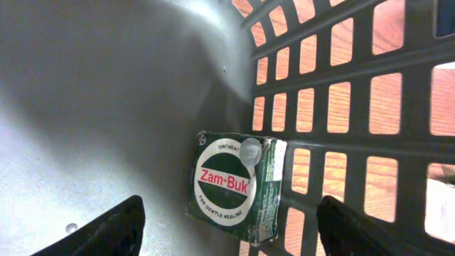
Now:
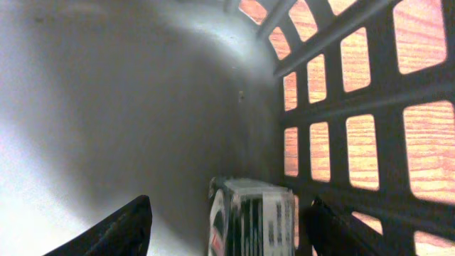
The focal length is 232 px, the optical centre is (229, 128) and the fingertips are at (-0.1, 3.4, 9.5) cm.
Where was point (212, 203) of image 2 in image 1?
[202, 150]
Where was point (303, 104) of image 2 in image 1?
[271, 80]
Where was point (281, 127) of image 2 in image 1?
[252, 97]
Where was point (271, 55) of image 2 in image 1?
[251, 41]
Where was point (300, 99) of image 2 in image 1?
[269, 77]
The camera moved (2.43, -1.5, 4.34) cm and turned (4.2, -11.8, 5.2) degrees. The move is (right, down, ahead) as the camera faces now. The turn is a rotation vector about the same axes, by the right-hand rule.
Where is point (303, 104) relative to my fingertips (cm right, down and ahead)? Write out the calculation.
Same point in image 1: (271, 80)
Lens distortion: small
With the camera's turn undone = (271, 80) rotated by (-4.2, 11.8, -5.2) degrees = (318, 89)
Parallax in x = 318 - 303 = 15 px
Pixels from centre = 318 - 229 = 89 px
Depth = (focal length · move right - pixels from centre · move ahead) / parallax = (232 · 2.43 - 89 · 4.34) / 15 = (563.76 - 386.26) / 15 = 177.5 / 15 = 11.8 cm
Right of the camera = (x - centre x) · depth / focal length = (303 - 229) · 11.8 / 232 = 3.8 cm
Down from the camera = (y - centre y) · depth / focal length = (104 - 128) · 11.8 / 232 = -1.2 cm
Offset = (right, down, depth) - fingertips = (3.8, -1.2, 11.8) - (-0.1, 3.4, 9.5) = (3.9, -4.6, 2.3) cm
Is that point where the fingertips would close? no
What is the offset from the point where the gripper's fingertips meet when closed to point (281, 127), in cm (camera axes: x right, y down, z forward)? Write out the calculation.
Same point in image 1: (252, 97)
Lens distortion: small
With the camera's turn undone = (252, 97) rotated by (-4.2, 11.8, -5.2) degrees = (299, 109)
Parallax in x = 299 - 281 = 18 px
Pixels from centre = 299 - 229 = 70 px
Depth = (focal length · move right - pixels from centre · move ahead) / parallax = (232 · 2.43 - 70 · 4.34) / 18 = (563.76 - 303.8) / 18 = 259.96 / 18 = 14.4 cm
Right of the camera = (x - centre x) · depth / focal length = (281 - 229) · 14.4 / 232 = 3.2 cm
Down from the camera = (y - centre y) · depth / focal length = (127 - 128) · 14.4 / 232 = -0.1 cm
Offset = (right, down, depth) - fingertips = (3.2, -0.1, 14.4) - (-0.1, 3.4, 9.5) = (3.3, -3.5, 4.9) cm
Is that point where the fingertips would close? no
